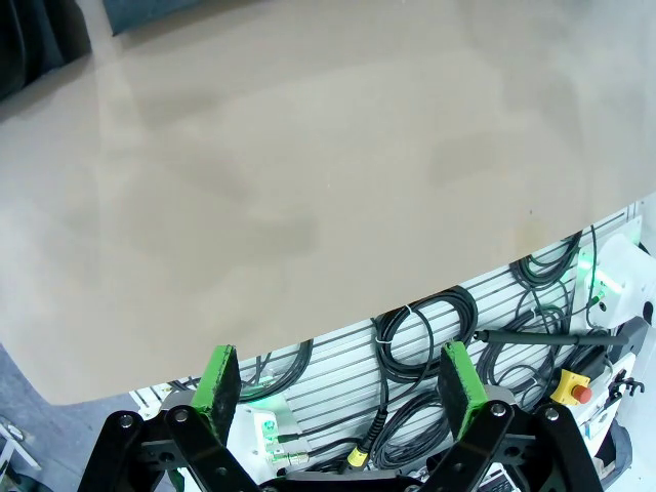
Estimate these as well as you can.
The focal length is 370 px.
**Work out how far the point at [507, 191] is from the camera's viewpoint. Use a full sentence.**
From where the picture was taken, the point at [507, 191] is about 34.2 centimeters away.

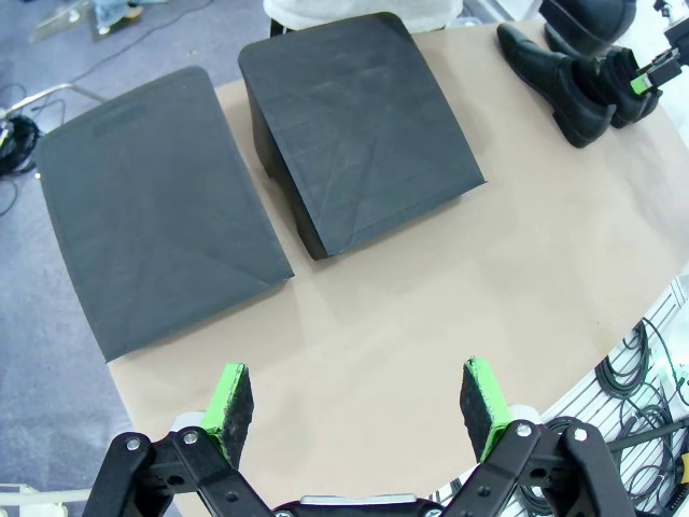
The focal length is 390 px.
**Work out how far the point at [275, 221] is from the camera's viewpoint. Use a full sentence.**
From where the picture was taken, the point at [275, 221] is about 45.4 centimeters away.

